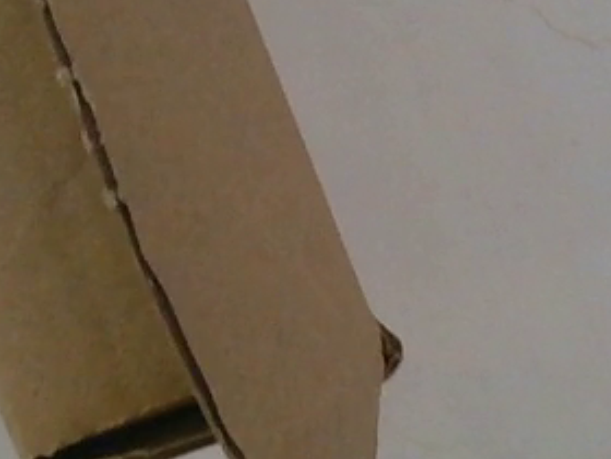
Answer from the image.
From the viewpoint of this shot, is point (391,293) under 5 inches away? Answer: No
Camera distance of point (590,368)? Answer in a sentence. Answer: It's roughly 12.9 inches from the lens.
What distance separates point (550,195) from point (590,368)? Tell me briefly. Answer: Close to 2.6 inches.
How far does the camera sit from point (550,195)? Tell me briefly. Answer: Approximately 13.2 inches.
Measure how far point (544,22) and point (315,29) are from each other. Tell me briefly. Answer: approx 4.0 inches
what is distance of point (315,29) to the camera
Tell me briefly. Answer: 12.1 inches, roughly.
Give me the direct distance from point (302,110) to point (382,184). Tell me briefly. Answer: About 1.6 inches.
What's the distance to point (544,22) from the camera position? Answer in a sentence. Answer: Its depth is about 13.7 inches.
